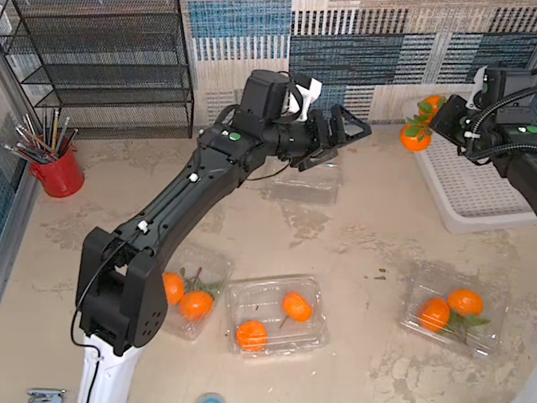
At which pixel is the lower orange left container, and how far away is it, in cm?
(195, 305), 87.7 cm
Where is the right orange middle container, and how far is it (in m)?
(294, 303), 0.888 m
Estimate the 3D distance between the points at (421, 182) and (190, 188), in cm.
67.8
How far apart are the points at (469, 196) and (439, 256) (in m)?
0.170
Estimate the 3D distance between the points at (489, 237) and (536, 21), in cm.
47.3
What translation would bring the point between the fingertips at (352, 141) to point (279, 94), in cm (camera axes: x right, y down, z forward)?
-13.0, -5.8, -13.1
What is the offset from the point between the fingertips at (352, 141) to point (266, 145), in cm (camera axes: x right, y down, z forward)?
-14.9, 1.6, -13.6
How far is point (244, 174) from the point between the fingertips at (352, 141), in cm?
24.2
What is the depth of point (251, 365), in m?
0.876
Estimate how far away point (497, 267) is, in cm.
99.5
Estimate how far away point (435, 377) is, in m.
0.859
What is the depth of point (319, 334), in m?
0.828
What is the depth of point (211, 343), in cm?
89.4
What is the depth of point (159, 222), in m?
0.572
